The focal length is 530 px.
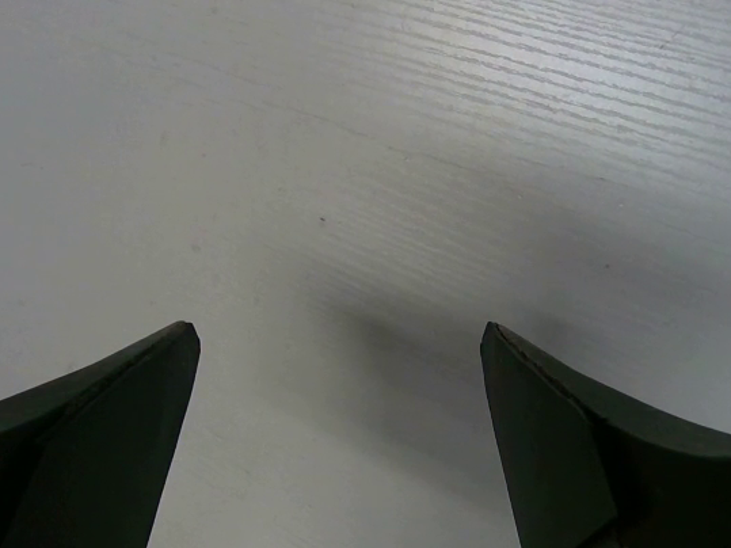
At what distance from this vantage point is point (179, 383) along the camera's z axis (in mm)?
135

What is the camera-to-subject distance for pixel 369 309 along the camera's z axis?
237 mm

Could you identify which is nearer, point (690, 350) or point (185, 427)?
point (690, 350)

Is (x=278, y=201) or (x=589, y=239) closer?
(x=589, y=239)

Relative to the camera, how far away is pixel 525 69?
19.6cm

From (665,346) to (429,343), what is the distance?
3.59 inches

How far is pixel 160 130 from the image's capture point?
25.3cm

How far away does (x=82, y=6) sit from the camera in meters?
0.253

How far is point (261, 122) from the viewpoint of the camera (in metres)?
0.235

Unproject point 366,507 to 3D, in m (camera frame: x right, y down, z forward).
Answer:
(0.001, 0.116, 0.261)

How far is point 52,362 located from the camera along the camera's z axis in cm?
31.4

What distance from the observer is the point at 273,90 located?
0.755ft

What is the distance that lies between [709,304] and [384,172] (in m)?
0.132

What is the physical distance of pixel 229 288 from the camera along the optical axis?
10.22 inches

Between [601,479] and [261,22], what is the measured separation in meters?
0.216

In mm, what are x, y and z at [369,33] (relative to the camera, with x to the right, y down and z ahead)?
(2, -96, 211)

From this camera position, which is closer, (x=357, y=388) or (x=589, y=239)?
(x=589, y=239)

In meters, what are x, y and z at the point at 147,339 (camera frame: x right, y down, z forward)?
(-0.052, 0.016, 0.125)

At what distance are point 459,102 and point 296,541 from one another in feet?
0.768

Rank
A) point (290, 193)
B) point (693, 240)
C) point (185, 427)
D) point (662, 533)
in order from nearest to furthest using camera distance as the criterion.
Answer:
1. point (662, 533)
2. point (693, 240)
3. point (290, 193)
4. point (185, 427)

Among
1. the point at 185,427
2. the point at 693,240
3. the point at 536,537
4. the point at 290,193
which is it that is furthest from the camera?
the point at 185,427

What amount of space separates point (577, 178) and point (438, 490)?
0.151 metres

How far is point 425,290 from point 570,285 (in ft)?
0.190
